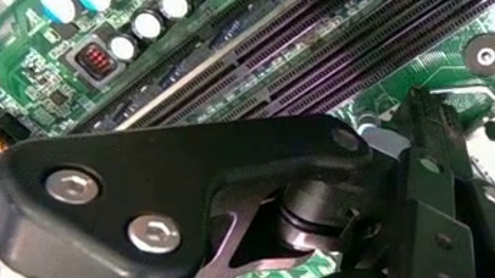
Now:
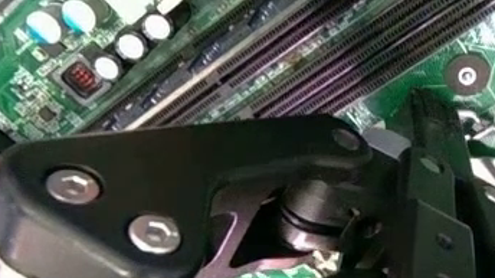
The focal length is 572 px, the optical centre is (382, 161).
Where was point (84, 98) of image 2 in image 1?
[97, 80]
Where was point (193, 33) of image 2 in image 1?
[210, 14]
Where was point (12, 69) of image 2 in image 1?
[23, 52]
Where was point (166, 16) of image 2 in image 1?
out of view
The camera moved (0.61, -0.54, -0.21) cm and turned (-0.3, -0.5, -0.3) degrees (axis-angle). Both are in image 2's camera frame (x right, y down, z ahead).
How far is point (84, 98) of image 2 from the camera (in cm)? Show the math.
Same point in image 1: (97, 80)
Lens distortion: small
With the camera's turn undone = (97, 80) rotated by (0.3, 0.5, 0.3) degrees = (103, 76)
Parallax in y = 76 − 98 = -22 px
Pixels from centre = 76 − 161 = -85 px
Depth = (focal length × move down − pixels from centre × move ahead) / parallax = (572 × (-0.54) − (-85) × (-0.21)) / (-22) = (-308.88 − 17.85) / (-22) = -326.73 / (-22) = 14.9 cm
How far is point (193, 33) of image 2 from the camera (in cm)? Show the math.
Same point in image 1: (210, 14)
Lens distortion: small
With the camera's turn undone = (210, 14) rotated by (0.3, 0.5, 0.3) degrees = (216, 10)
Parallax in x = 216 − 193 = 23 px
Pixels from centre = 216 − 382 = -166 px
Depth = (focal length × move right − pixels from centre × move ahead) / parallax = (572 × 0.61 − (-166) × (-0.21)) / 23 = (348.92 − 34.86) / 23 = 314.06 / 23 = 13.7 cm
